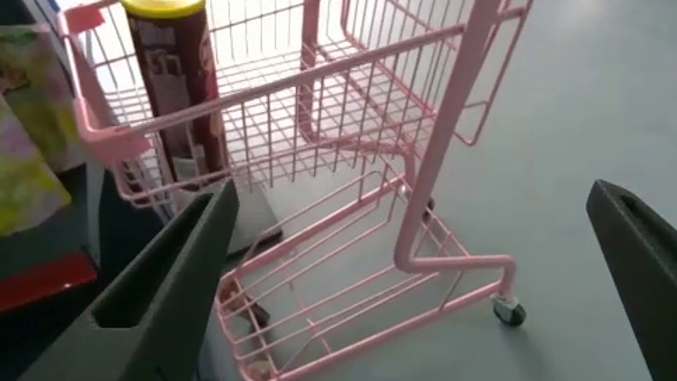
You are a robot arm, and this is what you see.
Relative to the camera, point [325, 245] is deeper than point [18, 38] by 0.55m.
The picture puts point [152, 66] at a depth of 0.43m.
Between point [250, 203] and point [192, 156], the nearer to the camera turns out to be point [192, 156].
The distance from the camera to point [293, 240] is 1.11m.
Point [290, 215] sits 1.32m from the camera.
